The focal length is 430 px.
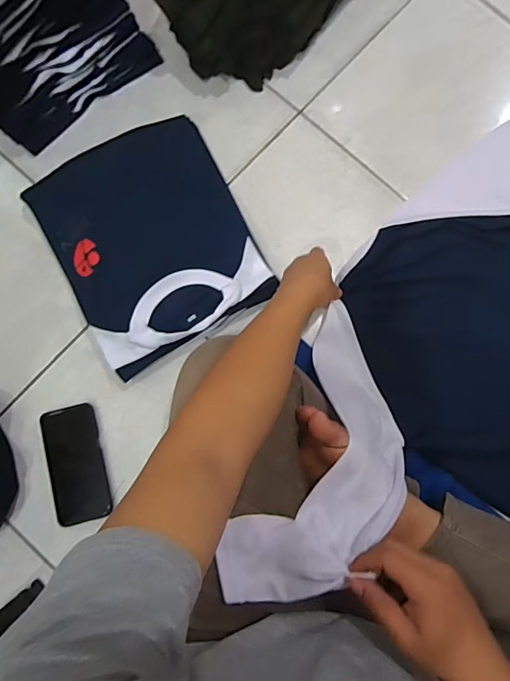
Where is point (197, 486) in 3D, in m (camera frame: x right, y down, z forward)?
(-0.050, 0.128, 0.375)

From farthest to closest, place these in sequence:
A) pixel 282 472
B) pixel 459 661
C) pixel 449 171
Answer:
pixel 449 171
pixel 282 472
pixel 459 661

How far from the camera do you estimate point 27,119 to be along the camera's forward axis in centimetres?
69.8

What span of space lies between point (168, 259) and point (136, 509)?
1.366ft

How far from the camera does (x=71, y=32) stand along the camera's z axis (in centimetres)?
66.0

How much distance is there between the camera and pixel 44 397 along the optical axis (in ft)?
2.212

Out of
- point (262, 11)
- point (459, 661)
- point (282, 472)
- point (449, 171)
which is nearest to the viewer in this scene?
point (459, 661)

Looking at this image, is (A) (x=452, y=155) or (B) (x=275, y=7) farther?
(A) (x=452, y=155)

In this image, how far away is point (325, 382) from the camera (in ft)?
1.955

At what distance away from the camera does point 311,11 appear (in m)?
0.738

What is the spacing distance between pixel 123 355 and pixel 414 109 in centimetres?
65.5

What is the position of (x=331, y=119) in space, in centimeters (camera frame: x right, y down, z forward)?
(13.6, -38.9, 76.6)

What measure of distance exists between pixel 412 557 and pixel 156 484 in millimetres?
240

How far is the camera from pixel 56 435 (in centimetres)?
65.7

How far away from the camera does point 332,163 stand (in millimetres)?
744

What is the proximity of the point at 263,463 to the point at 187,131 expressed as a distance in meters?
0.556

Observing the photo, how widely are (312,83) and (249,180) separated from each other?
220 millimetres

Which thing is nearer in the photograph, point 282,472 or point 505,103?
point 282,472

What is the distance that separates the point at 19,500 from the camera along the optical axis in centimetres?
65.1

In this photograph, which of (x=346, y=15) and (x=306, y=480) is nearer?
(x=306, y=480)

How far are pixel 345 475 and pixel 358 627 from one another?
0.149 metres

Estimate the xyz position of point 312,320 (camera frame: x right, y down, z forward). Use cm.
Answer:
(9.4, -3.2, 70.4)

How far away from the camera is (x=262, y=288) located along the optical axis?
0.638 metres
